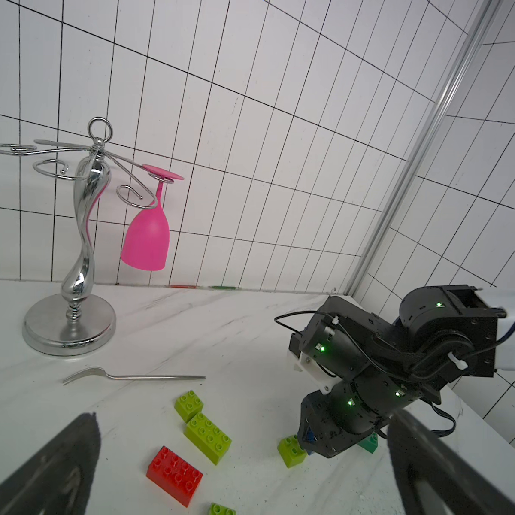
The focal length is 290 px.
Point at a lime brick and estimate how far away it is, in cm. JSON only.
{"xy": [203, 433], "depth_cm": 41.0}
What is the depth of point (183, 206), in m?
0.692
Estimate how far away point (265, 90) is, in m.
0.635
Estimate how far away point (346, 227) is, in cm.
92.4
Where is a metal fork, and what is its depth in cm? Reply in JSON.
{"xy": [94, 371], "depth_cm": 45.6}
